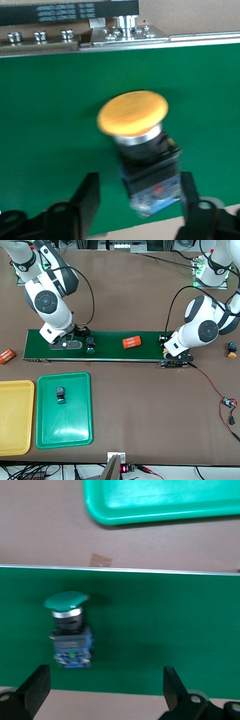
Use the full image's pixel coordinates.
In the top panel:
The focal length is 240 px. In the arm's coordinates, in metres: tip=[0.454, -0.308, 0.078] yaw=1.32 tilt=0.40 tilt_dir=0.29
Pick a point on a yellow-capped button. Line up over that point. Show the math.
Yellow-capped button: at (134, 121)
Spot straight below the gripper: (140, 184)
Error right in the picture ~ 0.000 m
Error up in the picture ~ 0.049 m
Picture right, in the arm's axes = (cos(yaw), sin(yaw)) = (cos(1.32), sin(1.32)) = (0.248, 0.969)
Picture up, in the arm's axes = (-sin(yaw), cos(yaw)) = (-0.969, 0.248)
Move = error right * picture right + error up * picture up = 0.000 * (0.248, 0.969) + 0.049 * (-0.969, 0.248) = (-0.047, 0.012) m
Goal = tip + move = (0.454, -0.308) + (-0.047, 0.012) = (0.407, -0.296) m
Length of the move = sqrt((-0.047)**2 + 0.012**2) = 0.049 m
Lined up to begin with (within 0.02 m)? 0.049 >= 0.02, so no
